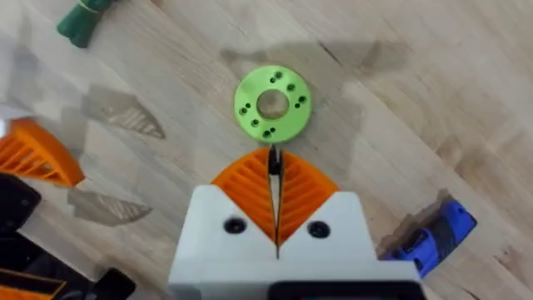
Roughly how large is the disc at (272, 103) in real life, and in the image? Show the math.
True size ≈ 8.8 cm
Edges: (238, 121), (307, 87)
Apparent size = √((307 − 238)² + (121 − 87)²) = 77 px
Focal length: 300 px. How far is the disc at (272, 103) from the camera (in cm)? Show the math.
Depth = focal length × true size ÷ apparent size = 300 × 8.8 ÷ 77 = 34.3 cm
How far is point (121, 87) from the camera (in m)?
0.362
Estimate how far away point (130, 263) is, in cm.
43.1
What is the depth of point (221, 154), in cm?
38.5
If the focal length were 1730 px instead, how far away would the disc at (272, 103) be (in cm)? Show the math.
Depth = focal length × true size ÷ apparent size = 1730 × 8.8 ÷ 77 = 197.7 cm
